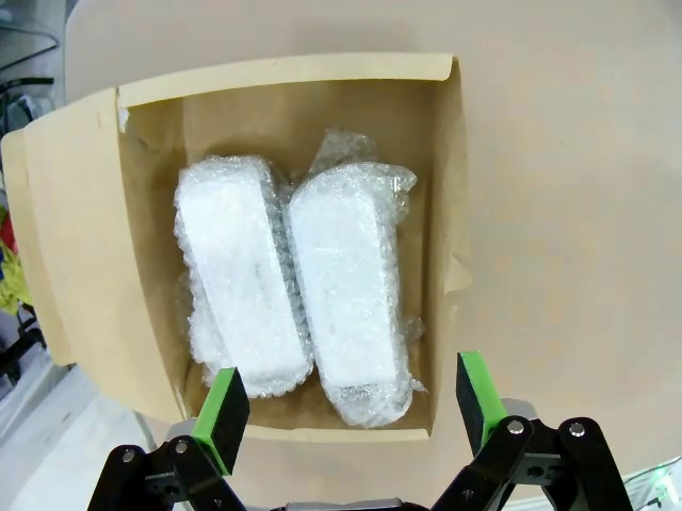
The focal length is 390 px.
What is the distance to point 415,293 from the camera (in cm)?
30.1

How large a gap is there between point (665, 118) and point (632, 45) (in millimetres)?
70

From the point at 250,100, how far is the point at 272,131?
2.8 cm

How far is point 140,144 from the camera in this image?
0.207 meters

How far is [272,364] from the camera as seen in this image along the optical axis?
0.781 ft

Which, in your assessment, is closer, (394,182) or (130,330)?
(394,182)

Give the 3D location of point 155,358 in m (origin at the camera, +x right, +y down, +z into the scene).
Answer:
(-0.129, 0.066, 0.237)

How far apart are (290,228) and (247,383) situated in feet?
0.352

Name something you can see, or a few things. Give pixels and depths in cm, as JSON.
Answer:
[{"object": "box", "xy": [447, 213], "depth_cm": 21.2}]

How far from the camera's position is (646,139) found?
242 millimetres

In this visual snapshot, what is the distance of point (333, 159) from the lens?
257mm

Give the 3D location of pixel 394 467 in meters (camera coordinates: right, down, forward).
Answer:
(0.054, 0.226, 0.381)

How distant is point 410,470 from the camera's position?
0.382 metres

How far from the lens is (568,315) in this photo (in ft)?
0.996

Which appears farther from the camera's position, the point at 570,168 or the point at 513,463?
the point at 570,168

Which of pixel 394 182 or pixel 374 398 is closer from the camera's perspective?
pixel 394 182

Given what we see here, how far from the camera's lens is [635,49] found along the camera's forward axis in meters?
0.215

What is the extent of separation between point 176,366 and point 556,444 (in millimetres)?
245
